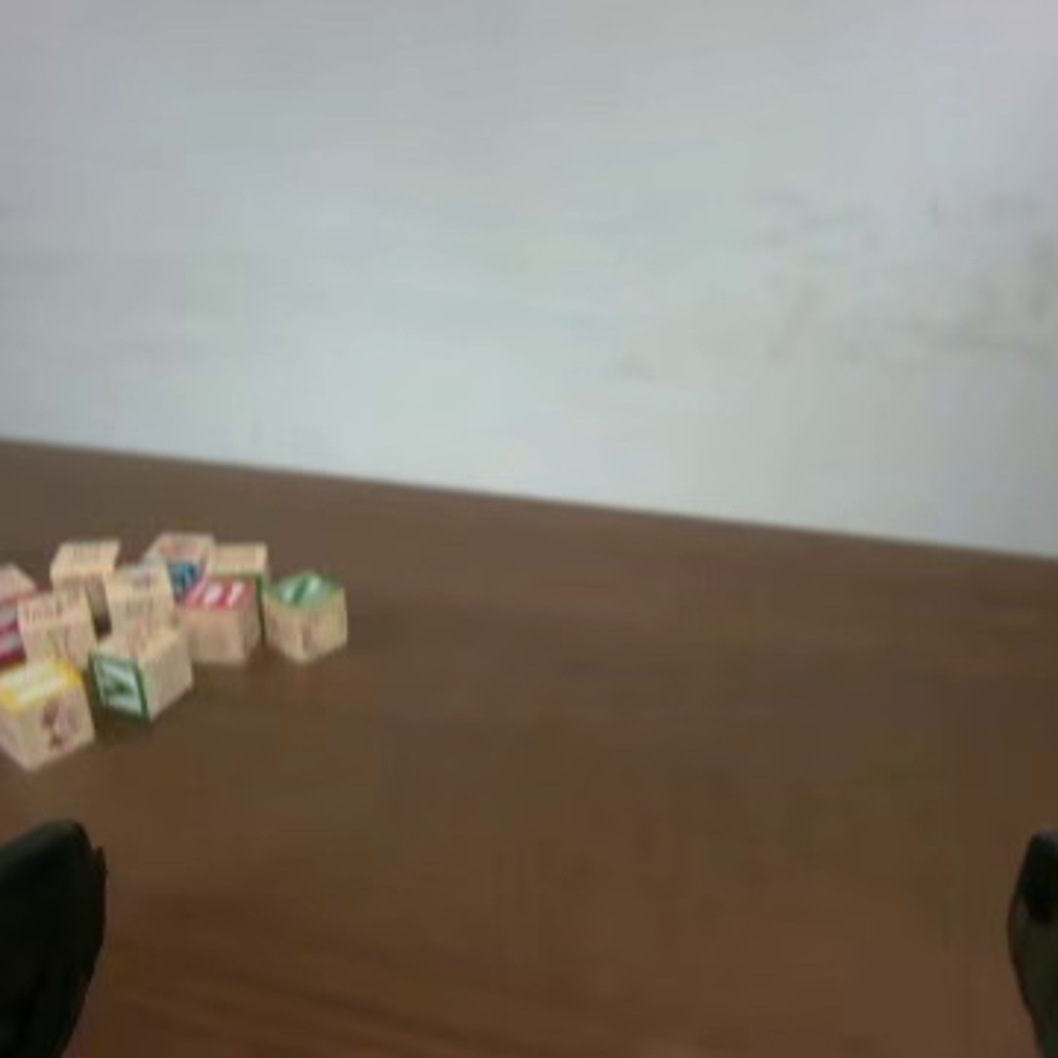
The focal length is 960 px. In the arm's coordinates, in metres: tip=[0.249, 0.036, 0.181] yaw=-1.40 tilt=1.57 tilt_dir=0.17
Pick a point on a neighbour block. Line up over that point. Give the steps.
Neighbour block: pixel (36, 692)
Spot straight below the gripper: below the picture
Error right in the picture ~ -0.209 m
Error up in the picture ~ 0.251 m
Picture right, in the arm's axes = (cos(yaw), sin(yaw)) = (cos(-1.40), sin(-1.40)) = (0.170, -0.985)
Picture up, in the arm's axes = (-sin(yaw), cos(yaw)) = (0.985, 0.170)
Move = error right * picture right + error up * picture up = -0.209 * (0.170, -0.985) + 0.251 * (0.985, 0.170) = (0.212, 0.249) m
Target = tip + move = (0.249, 0.036) + (0.212, 0.249) = (0.461, 0.285) m
Length of the move = sqrt(0.212**2 + 0.249**2) = 0.327 m
Lined up before the move (within 0.02 m)? 0.327 >= 0.02, so no
